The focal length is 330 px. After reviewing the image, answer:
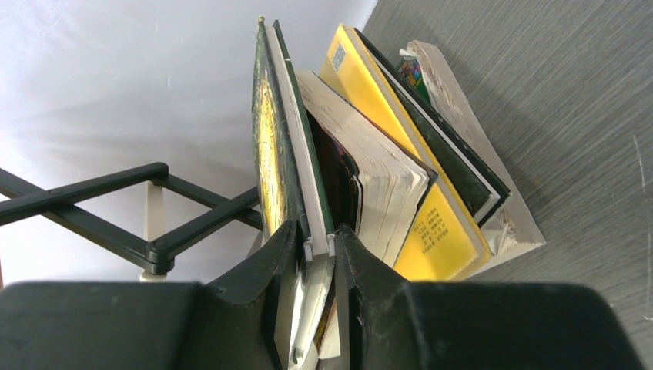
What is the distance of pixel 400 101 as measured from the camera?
8.49 inches

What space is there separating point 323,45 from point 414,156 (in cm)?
33.4

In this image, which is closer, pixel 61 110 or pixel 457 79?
pixel 457 79

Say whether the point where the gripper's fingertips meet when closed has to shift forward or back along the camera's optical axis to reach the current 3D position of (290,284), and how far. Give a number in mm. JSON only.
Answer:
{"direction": "back", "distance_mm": 66}

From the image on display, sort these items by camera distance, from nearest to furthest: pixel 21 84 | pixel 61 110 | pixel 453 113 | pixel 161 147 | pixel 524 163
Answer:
pixel 524 163 → pixel 453 113 → pixel 21 84 → pixel 61 110 → pixel 161 147

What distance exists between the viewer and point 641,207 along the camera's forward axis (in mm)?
173

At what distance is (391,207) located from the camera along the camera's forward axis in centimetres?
16.4

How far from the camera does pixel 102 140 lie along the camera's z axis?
49.2 cm

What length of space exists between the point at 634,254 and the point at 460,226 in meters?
0.105

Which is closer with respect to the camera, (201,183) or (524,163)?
(524,163)

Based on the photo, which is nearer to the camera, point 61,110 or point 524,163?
point 524,163

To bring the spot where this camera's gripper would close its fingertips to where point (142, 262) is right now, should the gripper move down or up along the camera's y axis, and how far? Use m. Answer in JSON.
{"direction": "down", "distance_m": 0.051}

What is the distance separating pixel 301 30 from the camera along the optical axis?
43.3cm

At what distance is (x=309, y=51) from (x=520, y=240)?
0.367 m

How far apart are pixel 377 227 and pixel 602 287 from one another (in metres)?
0.136

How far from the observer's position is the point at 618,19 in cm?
18.6

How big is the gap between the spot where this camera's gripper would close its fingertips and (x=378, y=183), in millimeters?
36

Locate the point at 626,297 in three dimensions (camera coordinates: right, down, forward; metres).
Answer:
(0.162, 0.058, 0.176)

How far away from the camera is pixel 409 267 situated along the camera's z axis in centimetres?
18.1

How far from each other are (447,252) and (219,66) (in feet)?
1.308

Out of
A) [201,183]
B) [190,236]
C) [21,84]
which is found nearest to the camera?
[190,236]

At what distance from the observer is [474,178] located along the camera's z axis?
163 mm

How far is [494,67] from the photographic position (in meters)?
0.253

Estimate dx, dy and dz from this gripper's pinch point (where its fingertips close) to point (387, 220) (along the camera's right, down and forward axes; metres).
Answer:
(0.036, -0.003, 0.018)

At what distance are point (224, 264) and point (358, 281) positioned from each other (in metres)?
0.855

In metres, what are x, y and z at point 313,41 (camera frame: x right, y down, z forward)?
(-0.012, -0.200, 0.449)

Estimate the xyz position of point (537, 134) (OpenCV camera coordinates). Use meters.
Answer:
(0.144, -0.037, 0.222)
